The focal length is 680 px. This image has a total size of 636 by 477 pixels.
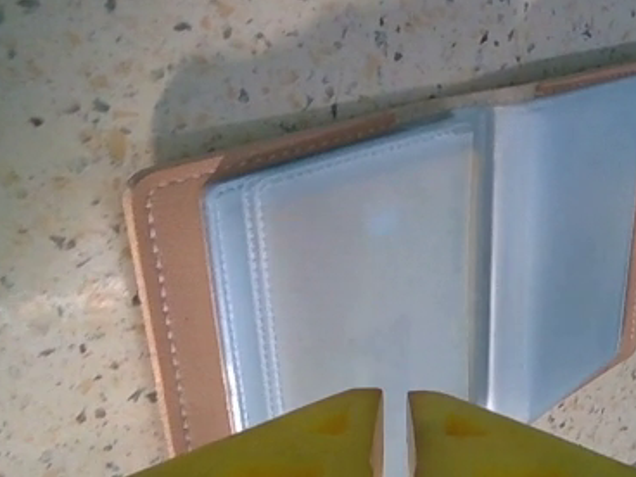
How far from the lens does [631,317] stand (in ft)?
0.71

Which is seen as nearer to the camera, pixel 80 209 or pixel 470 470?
pixel 470 470

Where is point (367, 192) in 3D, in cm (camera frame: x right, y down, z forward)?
(1.0, -0.9, 13.5)

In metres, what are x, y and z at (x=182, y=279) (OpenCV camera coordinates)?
(-0.024, 0.007, 0.126)

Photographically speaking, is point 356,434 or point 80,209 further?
point 80,209

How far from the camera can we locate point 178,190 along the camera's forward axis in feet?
0.39

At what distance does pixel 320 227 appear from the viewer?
0.435 feet

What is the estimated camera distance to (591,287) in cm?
19.5

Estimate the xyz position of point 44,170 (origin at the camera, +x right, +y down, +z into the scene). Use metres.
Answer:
(-0.044, -0.011, 0.113)

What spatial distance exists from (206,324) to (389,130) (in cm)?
5.4

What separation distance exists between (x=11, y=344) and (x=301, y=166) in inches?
2.29

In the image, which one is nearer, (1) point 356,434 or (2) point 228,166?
(1) point 356,434

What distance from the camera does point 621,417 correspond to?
25.3 cm

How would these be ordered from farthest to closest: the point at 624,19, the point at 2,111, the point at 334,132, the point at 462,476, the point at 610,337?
the point at 610,337 > the point at 624,19 > the point at 334,132 > the point at 2,111 > the point at 462,476

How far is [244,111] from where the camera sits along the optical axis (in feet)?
0.42

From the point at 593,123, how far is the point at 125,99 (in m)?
0.12

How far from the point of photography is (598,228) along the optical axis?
18.8 centimetres

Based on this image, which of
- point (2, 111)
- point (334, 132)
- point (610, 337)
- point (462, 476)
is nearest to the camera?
point (462, 476)

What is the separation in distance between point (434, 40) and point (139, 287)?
0.08 meters

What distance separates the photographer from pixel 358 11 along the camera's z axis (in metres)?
0.13

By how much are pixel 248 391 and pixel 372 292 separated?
3.2 centimetres

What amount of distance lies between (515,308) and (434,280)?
0.116 ft

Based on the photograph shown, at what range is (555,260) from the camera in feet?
0.59
